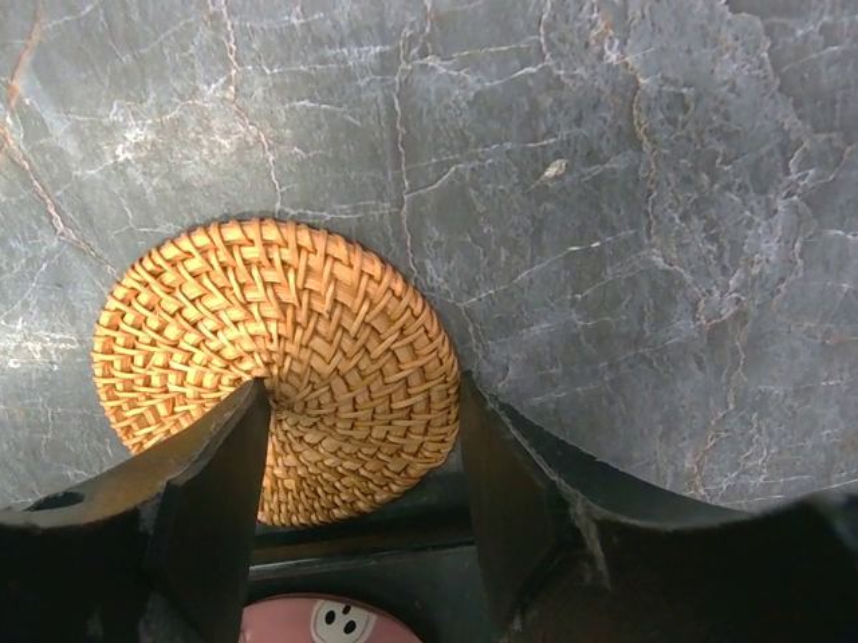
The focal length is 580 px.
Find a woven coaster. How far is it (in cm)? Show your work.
Location: (256, 300)
Edges: (120, 282), (445, 455)
Size in pixels = sqrt((445 - 120)^2 + (455 - 282)^2) = 368 px
True size ≈ 9.7 cm
Depth = focal length * true size / size in pixels = 580 * 9.7 / 368 = 15.3 cm
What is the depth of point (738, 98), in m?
0.114
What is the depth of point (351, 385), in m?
0.150
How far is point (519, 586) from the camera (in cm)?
8.4
